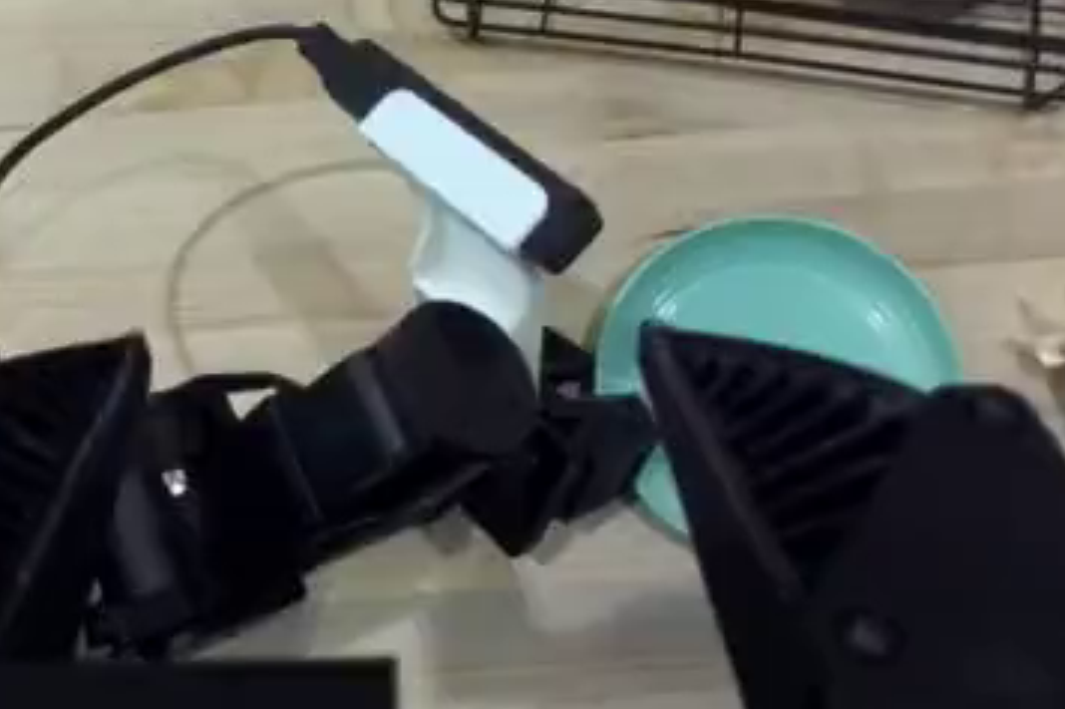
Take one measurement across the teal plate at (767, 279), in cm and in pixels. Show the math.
Real size: about 16.1 cm
Opposite edges: (610, 306), (933, 300)
Size in pixels = sqrt((933 - 610)^2 + (306 - 300)^2) = 323 px
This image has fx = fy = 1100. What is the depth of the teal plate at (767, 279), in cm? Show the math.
Distance from the camera = focal length * real size / size in pixels = 1100 * 16.1 / 323 = 54.8 cm
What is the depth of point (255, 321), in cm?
60.5
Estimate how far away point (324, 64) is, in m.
0.424
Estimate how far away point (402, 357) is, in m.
0.340
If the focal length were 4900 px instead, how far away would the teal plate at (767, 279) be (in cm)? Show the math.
Distance from the camera = focal length * real size / size in pixels = 4900 * 16.1 / 323 = 244.2 cm
